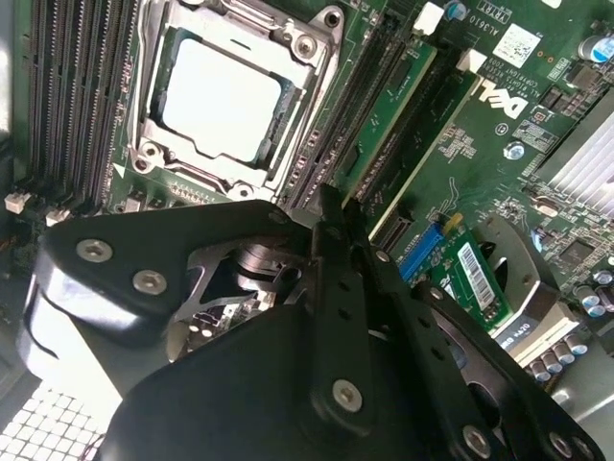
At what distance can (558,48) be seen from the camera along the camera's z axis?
14.1cm

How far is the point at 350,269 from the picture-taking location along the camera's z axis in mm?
105

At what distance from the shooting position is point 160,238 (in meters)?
0.086

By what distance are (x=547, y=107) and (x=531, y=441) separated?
12.7cm

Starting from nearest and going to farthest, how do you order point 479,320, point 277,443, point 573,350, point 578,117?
point 277,443, point 479,320, point 578,117, point 573,350

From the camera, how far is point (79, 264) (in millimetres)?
70

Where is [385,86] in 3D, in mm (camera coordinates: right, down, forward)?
(32, -56, 152)

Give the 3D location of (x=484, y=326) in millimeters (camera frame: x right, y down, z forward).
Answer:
(60, 33, 127)

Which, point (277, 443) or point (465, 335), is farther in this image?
point (465, 335)

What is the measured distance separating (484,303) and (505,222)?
3.5cm

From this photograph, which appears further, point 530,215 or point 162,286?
point 530,215

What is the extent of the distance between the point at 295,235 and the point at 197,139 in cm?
7.5

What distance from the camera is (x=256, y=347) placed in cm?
7.5

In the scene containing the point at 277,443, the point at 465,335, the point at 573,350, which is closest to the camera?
the point at 277,443

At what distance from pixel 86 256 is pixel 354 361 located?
5.5 cm

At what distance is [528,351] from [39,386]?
0.852ft

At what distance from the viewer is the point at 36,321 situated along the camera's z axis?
0.246 ft

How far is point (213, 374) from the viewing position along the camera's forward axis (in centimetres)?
6.6

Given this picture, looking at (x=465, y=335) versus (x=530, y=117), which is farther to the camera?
(x=530, y=117)

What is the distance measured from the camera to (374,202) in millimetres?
168

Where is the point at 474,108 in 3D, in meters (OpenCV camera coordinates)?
(0.069, -0.049, 0.155)

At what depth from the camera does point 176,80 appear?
154mm

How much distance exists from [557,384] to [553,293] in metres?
0.150
